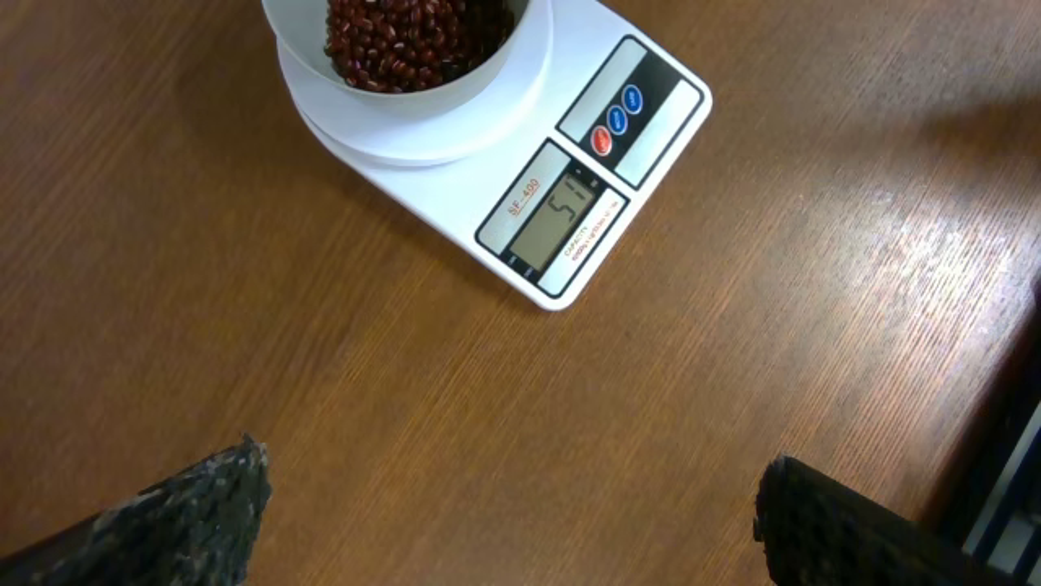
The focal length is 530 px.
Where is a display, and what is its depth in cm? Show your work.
Pixel: (570, 201)
Edge pixels: (523, 261), (581, 184)
Size in the image = √((581 − 523)² + (261 − 184)²) = 96 px
Real size ≈ 5.2 cm
Depth = focal length × real size / size in the image = 530 × 5.2 / 96 = 28.7 cm
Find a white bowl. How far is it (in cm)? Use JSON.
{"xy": [295, 31], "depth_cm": 23.7}
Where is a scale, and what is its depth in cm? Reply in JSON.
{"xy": [529, 171], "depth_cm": 28.0}
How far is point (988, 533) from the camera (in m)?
0.263
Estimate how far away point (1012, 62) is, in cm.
30.8
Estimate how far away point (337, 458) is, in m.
0.286
